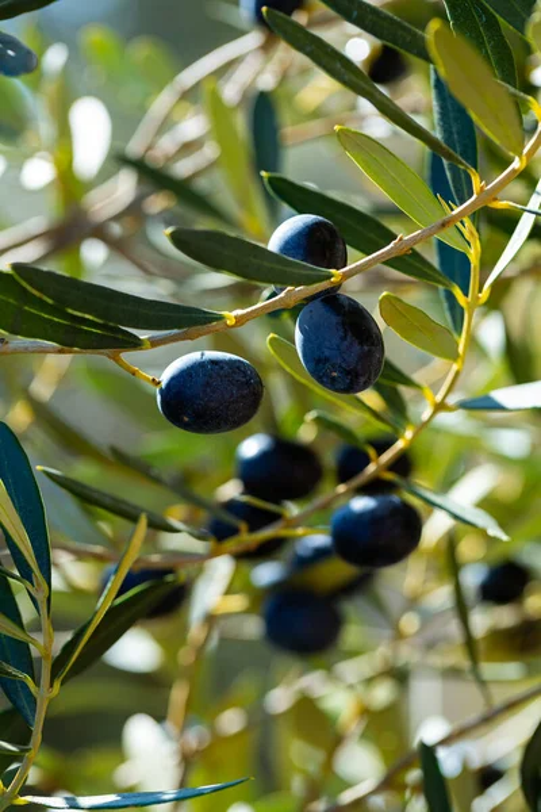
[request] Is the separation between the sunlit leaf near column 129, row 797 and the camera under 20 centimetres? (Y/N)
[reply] N
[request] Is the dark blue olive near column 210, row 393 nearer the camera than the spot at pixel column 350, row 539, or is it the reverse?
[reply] The dark blue olive near column 210, row 393
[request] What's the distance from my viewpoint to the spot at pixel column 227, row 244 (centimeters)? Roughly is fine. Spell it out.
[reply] Twenty-nine centimetres
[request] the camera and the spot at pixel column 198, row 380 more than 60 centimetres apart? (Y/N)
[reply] N
